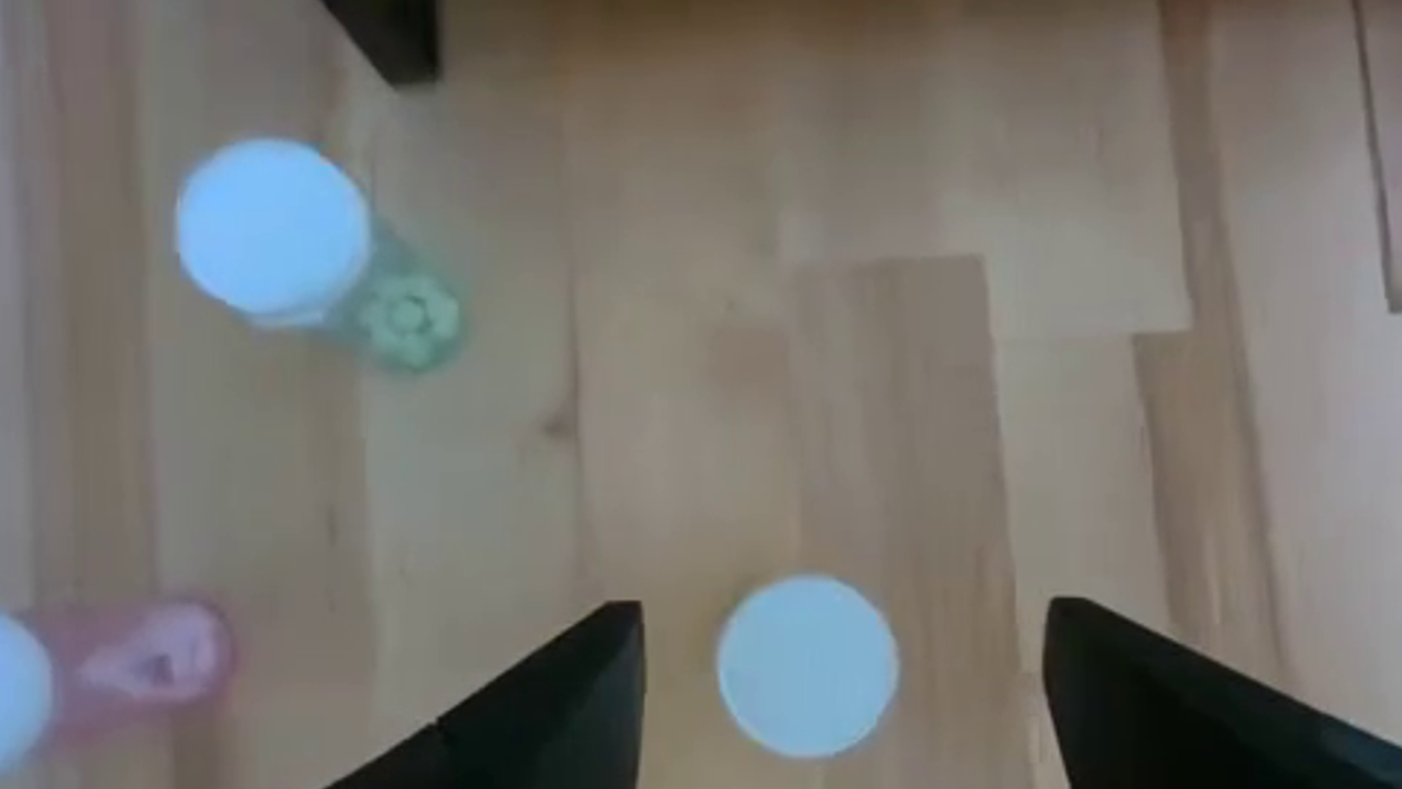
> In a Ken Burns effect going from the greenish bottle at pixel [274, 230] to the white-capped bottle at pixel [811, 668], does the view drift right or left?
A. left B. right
B
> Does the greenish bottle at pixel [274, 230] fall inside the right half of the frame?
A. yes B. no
B
